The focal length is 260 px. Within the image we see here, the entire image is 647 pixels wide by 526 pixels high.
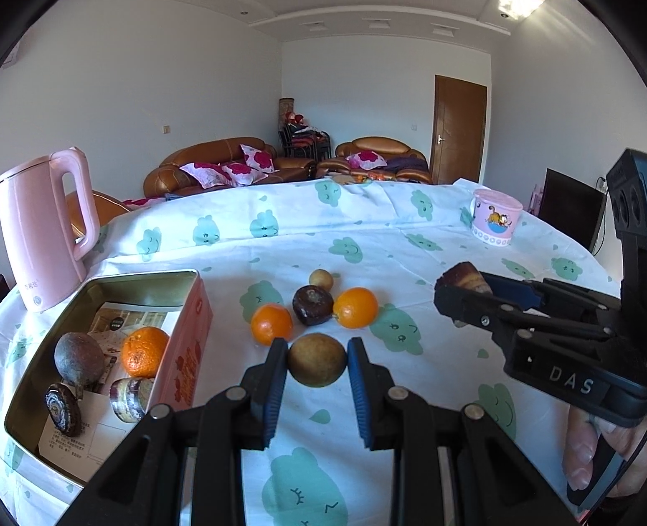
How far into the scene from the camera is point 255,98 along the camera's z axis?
3221 millimetres

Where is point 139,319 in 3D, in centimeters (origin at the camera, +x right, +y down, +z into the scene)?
(-18.9, 5.5, 20.7)

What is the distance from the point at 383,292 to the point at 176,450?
0.786 ft

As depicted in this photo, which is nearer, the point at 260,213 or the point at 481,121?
the point at 260,213

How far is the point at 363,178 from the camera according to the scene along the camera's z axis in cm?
205.3

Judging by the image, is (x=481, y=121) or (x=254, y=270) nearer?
(x=254, y=270)

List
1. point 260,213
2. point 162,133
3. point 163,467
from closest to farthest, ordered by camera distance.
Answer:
point 163,467 < point 260,213 < point 162,133

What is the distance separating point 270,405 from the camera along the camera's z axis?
7.2 cm

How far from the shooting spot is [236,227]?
0.37 m

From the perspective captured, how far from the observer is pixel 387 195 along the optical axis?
0.44 metres

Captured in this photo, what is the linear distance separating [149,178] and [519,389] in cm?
268.0

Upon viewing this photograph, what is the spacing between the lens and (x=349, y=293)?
21.3cm

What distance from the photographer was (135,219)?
334mm

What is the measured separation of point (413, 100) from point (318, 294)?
4.34m

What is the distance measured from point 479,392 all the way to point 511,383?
38 millimetres

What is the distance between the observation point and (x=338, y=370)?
0.11m

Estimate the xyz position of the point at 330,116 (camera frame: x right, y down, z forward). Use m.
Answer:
(0.125, -2.476, 3.809)

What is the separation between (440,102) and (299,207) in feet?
13.88

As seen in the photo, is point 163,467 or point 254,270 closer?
point 163,467

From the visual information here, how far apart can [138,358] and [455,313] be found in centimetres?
20.8

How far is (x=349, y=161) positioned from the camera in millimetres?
3295

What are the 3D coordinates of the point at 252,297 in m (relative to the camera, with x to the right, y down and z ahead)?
(-0.073, 0.035, 0.252)

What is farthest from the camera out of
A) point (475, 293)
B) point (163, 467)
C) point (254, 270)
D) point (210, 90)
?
point (210, 90)
